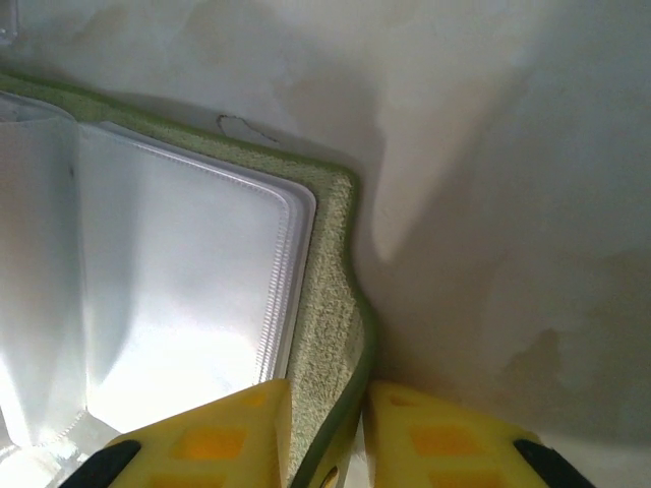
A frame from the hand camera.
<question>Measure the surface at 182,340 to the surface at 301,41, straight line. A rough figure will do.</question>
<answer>approximately 8 centimetres</answer>
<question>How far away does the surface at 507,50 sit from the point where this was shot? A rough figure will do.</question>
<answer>approximately 6 centimetres</answer>
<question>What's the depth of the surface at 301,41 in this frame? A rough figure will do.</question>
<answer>approximately 8 centimetres</answer>
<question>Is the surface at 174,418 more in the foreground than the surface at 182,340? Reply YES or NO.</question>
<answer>YES</answer>
